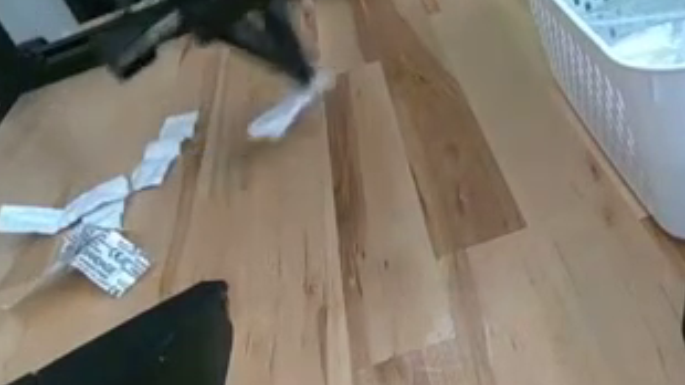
Input: The point at (524, 49) nearer to the lens than the point at (542, 286)? Yes or no?
Output: No
Input: Is the point at (157, 40) farther from the camera than the point at (396, 49), or is it the other way around?
Output: The point at (396, 49)
Input: Of the point at (409, 313) and the point at (465, 16), which one is farther from the camera?
Output: The point at (465, 16)
Input: How far is the point at (294, 359) from where the picture was taken? Roughly is fine.
Output: About 304 millimeters
Input: Please compute the straight-line distance between the point at (524, 49) and the point at (294, 359). Roughly is fine.
Output: About 258 millimeters
